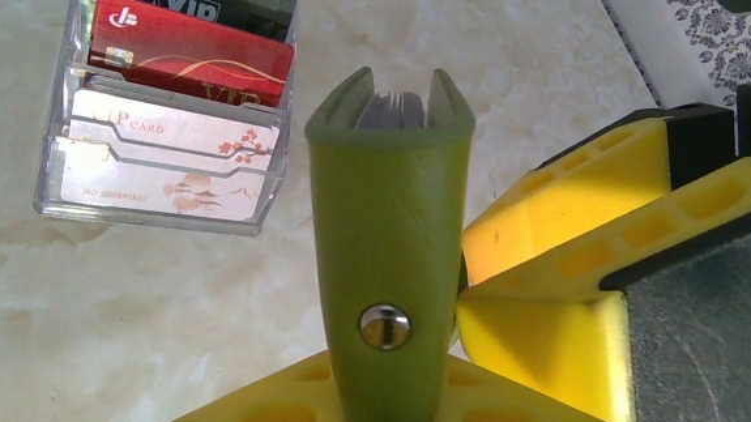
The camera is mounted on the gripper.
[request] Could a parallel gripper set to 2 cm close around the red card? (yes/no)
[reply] No.
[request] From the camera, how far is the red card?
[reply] Its depth is about 23.3 cm.
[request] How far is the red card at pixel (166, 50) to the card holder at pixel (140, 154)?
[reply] The distance is about 4.9 cm.
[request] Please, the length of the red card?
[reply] My estimate is 8.6 cm.
